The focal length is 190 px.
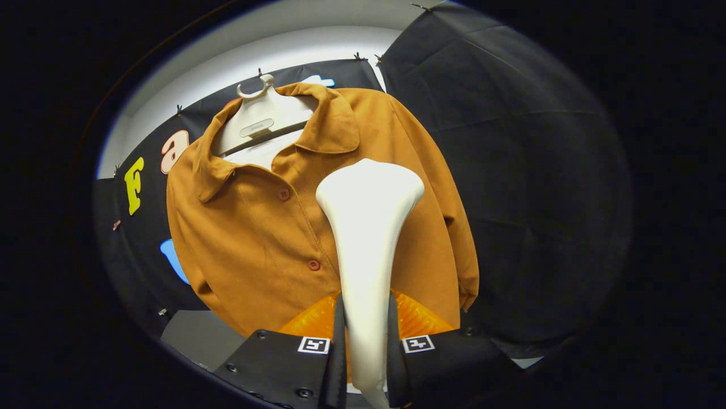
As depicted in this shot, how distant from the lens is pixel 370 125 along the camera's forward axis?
232mm

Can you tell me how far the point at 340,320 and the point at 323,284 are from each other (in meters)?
0.144

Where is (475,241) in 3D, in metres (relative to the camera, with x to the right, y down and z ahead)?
(0.463, 0.145, 0.696)

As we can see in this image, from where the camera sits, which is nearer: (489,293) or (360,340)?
(360,340)

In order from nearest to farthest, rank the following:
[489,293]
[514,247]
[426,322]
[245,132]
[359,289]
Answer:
[426,322] → [359,289] → [245,132] → [514,247] → [489,293]

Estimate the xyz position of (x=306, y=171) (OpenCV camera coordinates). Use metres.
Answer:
(-0.073, -0.056, 0.210)

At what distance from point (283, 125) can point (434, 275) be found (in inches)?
12.90

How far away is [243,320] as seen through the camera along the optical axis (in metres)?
0.196

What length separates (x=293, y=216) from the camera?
0.694 feet

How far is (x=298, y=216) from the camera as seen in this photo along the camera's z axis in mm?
213

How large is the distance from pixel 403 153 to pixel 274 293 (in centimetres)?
28.9

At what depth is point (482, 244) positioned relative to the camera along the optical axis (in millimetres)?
652

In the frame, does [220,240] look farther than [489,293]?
No

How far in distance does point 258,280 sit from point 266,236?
0.077 m

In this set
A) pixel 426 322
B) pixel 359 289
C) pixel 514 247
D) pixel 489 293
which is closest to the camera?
pixel 426 322

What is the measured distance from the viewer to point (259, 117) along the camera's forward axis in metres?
0.200

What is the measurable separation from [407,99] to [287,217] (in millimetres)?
997

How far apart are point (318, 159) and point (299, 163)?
0.078ft

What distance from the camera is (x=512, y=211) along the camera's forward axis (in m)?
0.483

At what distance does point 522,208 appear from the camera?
0.439 m

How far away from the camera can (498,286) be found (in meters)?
0.571

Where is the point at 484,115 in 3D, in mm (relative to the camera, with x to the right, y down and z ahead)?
(398, -377, 456)

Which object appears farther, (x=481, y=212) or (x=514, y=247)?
(x=481, y=212)
